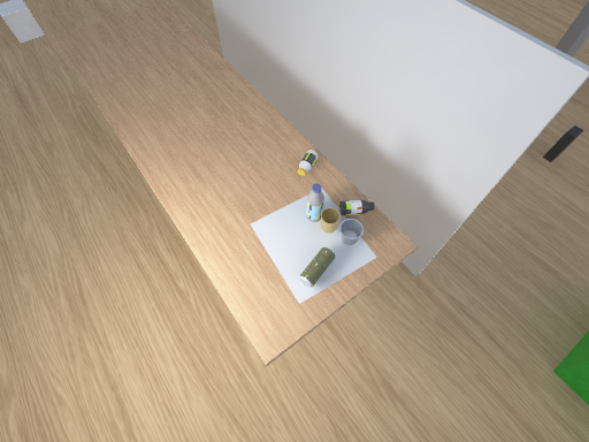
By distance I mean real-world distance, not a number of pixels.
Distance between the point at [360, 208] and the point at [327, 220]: 5 inches
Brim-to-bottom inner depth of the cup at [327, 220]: 3 inches
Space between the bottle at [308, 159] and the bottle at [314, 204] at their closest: 6 inches
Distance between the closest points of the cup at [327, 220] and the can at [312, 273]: 3 inches
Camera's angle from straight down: 31°
